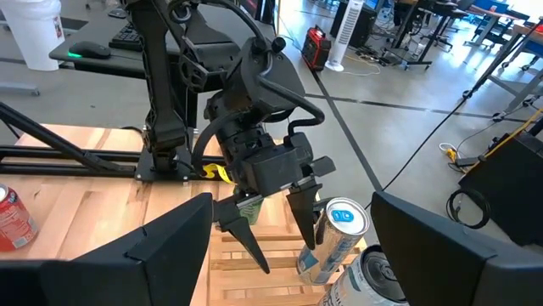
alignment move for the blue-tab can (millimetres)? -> 67 mm to the right, then 129 mm down
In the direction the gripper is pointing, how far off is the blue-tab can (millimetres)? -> 159 mm
